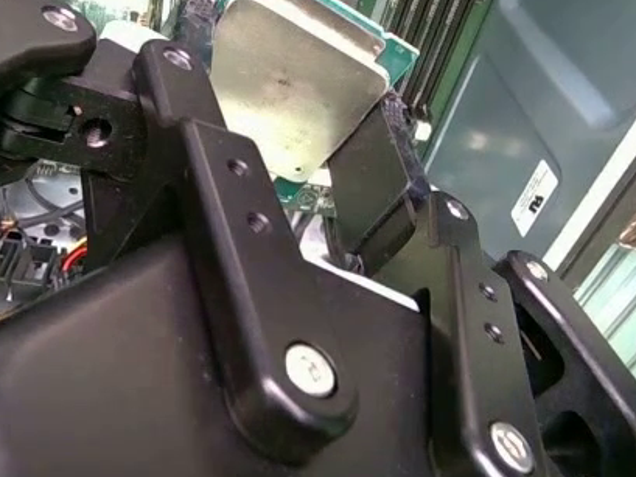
**I need to know: is the cpu at (299, 80) over 90 millimeters from the camera? Return JSON.**
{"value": true}

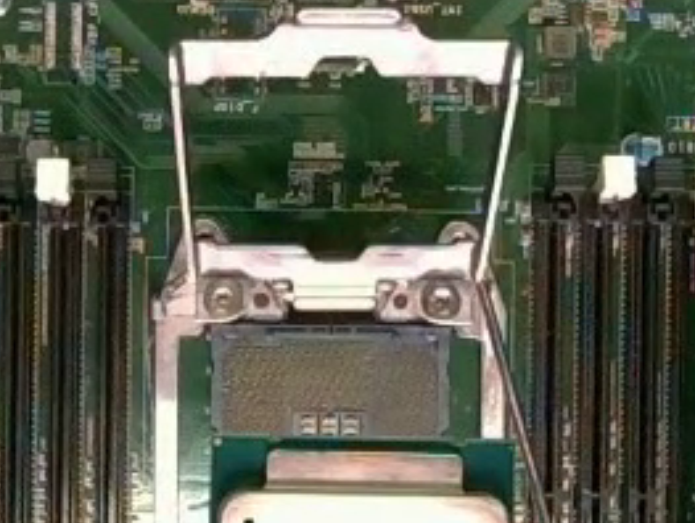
**I need to know: is the surface at (202, 357) over 91 millimeters from the camera? Return JSON.**
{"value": true}

